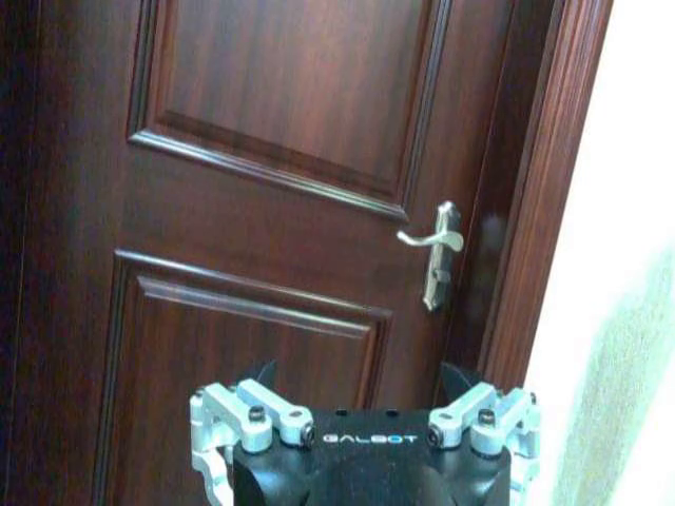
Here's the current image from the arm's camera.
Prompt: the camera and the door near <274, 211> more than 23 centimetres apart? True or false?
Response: True.

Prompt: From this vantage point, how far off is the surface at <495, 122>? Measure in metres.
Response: 0.587 metres.

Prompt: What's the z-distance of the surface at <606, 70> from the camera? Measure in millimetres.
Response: 534 millimetres.

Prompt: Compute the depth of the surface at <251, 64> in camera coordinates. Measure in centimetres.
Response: 51.9 centimetres.

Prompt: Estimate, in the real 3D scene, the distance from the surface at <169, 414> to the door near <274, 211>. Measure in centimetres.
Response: 30.6 centimetres.

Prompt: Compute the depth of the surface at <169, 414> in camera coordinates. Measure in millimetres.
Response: 563 millimetres.

